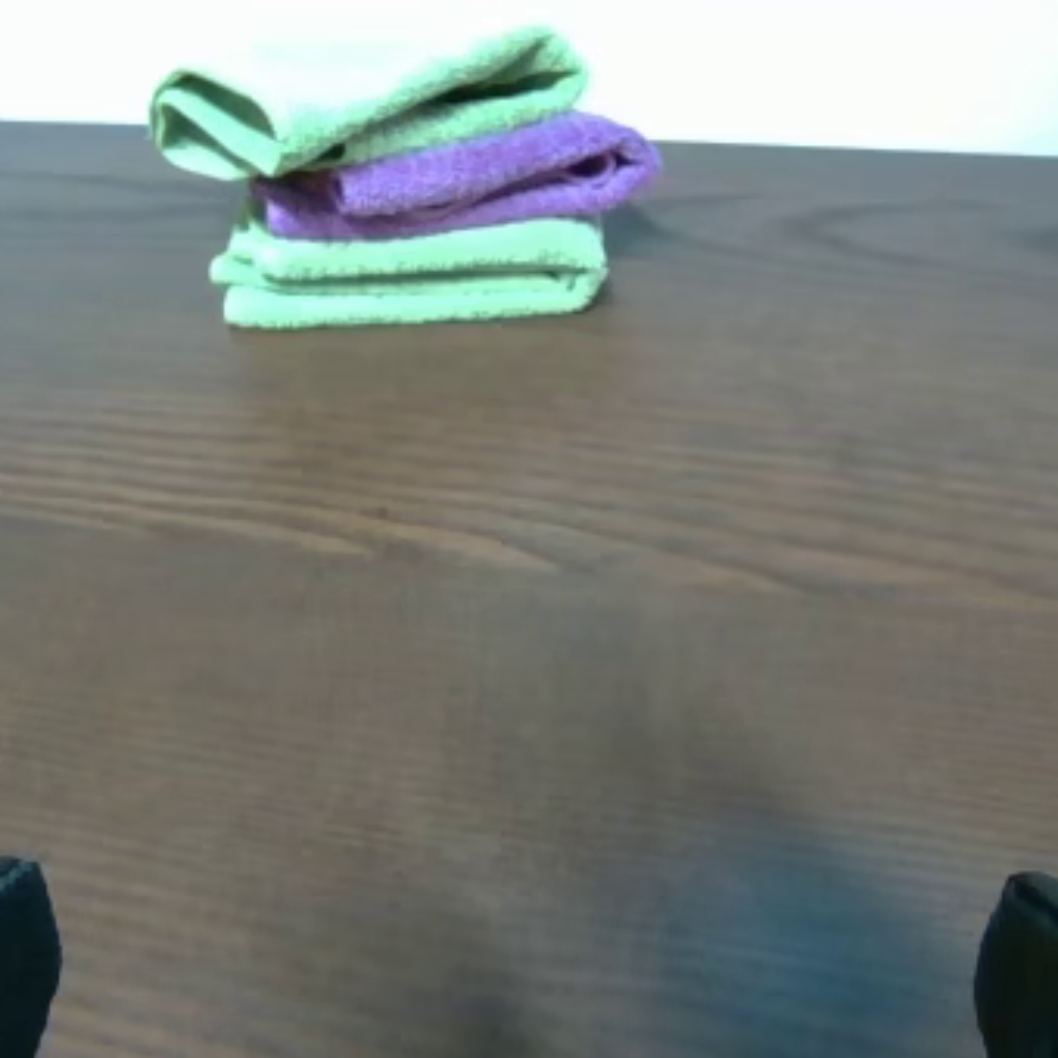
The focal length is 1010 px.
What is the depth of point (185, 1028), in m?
0.22
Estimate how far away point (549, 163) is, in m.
0.41
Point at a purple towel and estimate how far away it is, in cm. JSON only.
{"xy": [558, 169], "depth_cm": 41.9}
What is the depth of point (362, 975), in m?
0.23
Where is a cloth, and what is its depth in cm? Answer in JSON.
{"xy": [303, 104], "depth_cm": 35.3}
